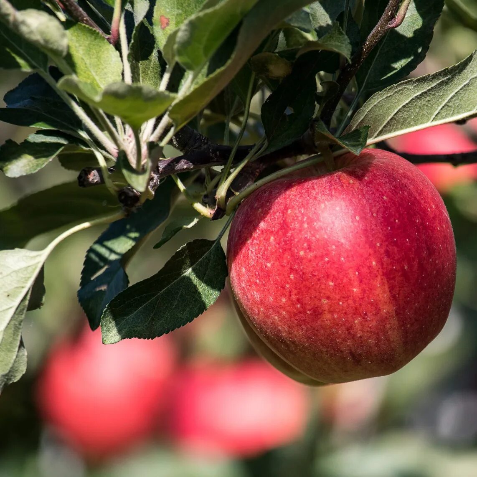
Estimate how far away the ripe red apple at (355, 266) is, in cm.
106.4
